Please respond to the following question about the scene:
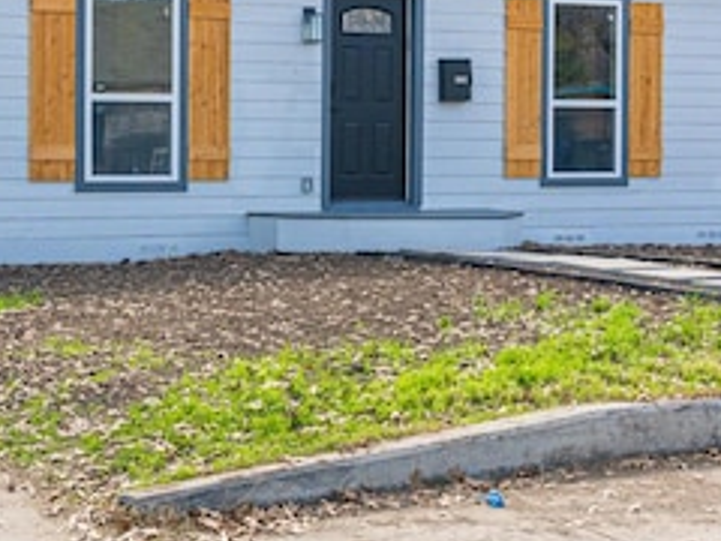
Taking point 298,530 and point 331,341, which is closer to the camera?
point 298,530

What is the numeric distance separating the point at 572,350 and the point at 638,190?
829 cm

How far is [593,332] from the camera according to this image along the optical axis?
9.76 metres

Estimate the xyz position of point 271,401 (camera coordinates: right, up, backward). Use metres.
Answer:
(-0.42, -0.61, -7.97)

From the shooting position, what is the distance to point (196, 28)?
14.9 metres

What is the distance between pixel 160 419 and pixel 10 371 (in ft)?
5.98

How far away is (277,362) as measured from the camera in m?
9.05

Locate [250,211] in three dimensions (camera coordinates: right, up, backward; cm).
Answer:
(-99, 53, -1529)

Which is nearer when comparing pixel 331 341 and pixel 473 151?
pixel 331 341

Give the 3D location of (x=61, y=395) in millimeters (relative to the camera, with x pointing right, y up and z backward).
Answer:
(-1501, -627, -8512)

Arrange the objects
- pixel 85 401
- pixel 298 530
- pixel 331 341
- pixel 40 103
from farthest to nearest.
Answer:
pixel 40 103
pixel 331 341
pixel 85 401
pixel 298 530

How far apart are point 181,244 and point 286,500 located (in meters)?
8.48

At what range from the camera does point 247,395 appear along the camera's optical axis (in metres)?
8.15

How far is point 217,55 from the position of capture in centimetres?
1499

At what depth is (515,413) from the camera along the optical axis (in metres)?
7.56

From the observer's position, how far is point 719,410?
7779mm

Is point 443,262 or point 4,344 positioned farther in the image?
point 443,262

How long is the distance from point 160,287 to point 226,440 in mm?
5680

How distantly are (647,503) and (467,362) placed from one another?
2178mm

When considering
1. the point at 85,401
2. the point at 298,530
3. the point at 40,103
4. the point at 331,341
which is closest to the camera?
the point at 298,530

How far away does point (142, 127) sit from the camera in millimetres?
14781

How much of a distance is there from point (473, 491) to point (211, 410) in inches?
56.7

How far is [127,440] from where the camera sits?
7.48 m
